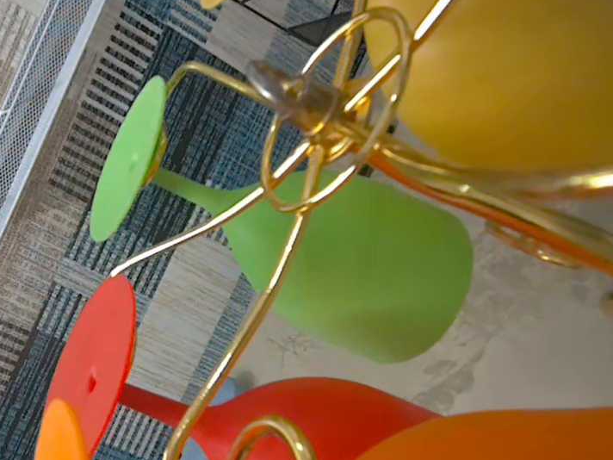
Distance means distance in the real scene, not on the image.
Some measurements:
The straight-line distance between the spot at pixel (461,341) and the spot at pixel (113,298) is 390 mm.
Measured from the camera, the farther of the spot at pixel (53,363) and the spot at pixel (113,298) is the spot at pixel (53,363).
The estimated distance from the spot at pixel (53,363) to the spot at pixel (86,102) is 341 mm.
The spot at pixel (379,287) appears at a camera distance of 296 mm.
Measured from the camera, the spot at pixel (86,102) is 735 mm away.
